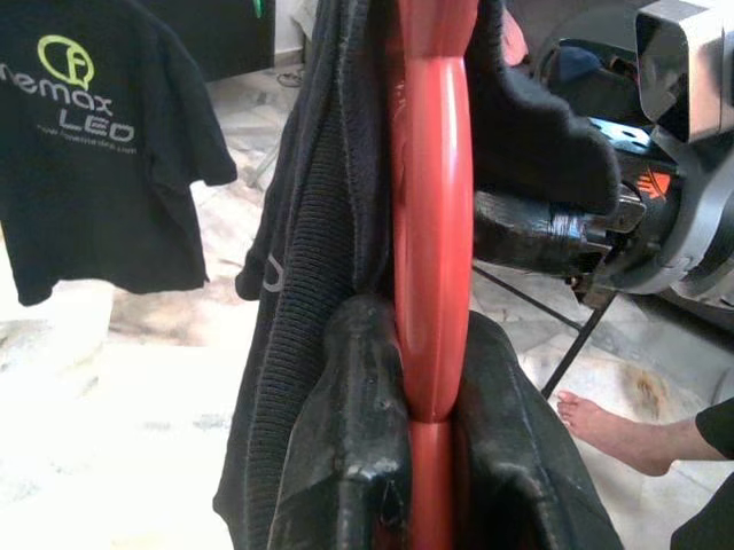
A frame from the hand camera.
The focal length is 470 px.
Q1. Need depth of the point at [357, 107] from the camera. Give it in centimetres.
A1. 8.4cm

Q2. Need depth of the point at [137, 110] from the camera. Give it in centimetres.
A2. 69.5cm

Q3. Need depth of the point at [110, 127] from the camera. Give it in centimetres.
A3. 71.6cm

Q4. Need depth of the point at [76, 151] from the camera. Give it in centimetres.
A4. 73.9cm

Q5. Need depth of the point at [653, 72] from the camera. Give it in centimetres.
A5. 16.2cm

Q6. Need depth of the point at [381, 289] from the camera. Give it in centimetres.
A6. 9.7cm

